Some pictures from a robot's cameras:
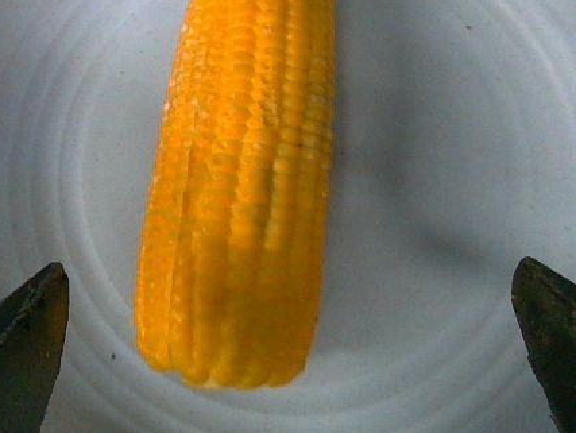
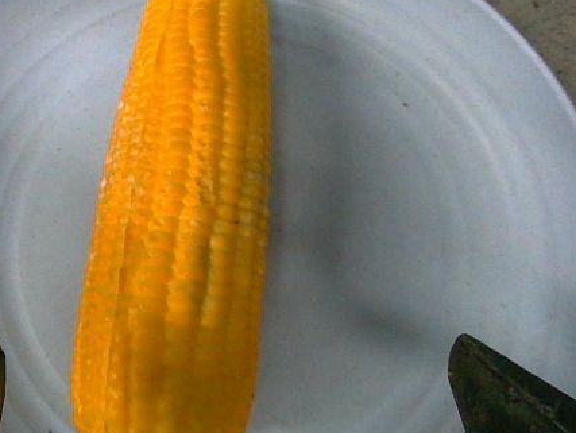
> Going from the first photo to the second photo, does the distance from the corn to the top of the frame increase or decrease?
increase
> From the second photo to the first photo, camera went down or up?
down
